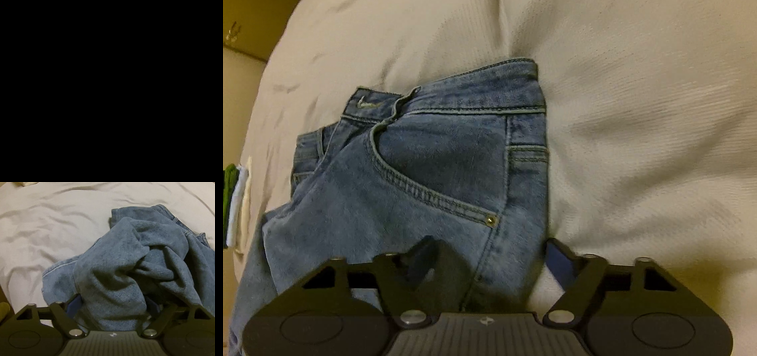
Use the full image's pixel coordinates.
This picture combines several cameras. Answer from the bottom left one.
(1) Does the camera see the spot at pixel (162,276) at a greater distance than the grey-white bed sheet at (47,225)?
Solution: No
(2) What is the distance between the camera and the spot at pixel (210,220) (meters)? No need to be exact.
Solution: Approximately 0.31 m
(3) How much greater is the camera distance to the spot at pixel (61,183) than to the spot at pixel (9,250) (meters)? No need to be exact.
Solution: Approximately 0.15 m
(4) please estimate depth for the spot at pixel (33,270)
(Unit: meters) No need to be exact.
Solution: Approximately 0.21 m
(5) The spot at pixel (45,195) nearer to the lens than the spot at pixel (69,228)?
Solution: No
